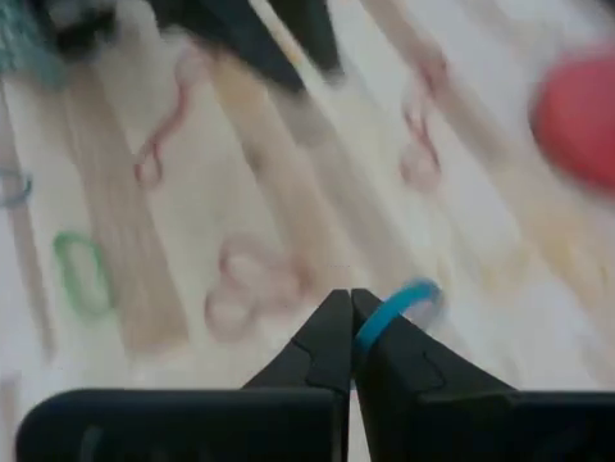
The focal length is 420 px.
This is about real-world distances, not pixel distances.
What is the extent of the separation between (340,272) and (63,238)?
21.6 cm

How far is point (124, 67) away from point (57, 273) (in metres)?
0.205

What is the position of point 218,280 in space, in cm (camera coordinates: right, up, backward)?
(-6.6, -3.6, -30.9)

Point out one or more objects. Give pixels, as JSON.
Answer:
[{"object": "blue band", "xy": [392, 312]}]

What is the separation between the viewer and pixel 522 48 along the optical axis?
40.3 cm

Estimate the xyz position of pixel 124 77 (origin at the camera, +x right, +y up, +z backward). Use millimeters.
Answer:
(-170, 143, -389)

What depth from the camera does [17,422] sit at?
27.0 cm

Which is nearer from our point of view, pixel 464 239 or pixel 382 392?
pixel 382 392

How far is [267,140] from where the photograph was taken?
36.0cm

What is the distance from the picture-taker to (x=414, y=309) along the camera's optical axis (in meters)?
0.300

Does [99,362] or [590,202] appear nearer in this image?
[99,362]

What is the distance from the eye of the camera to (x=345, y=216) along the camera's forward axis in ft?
1.083

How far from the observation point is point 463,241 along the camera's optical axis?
321 mm

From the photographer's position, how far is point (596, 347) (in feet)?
0.945

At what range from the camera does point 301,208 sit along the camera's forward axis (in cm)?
33.3

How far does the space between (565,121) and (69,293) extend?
1.340 feet

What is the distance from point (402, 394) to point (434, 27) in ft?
1.422

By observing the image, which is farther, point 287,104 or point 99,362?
point 287,104
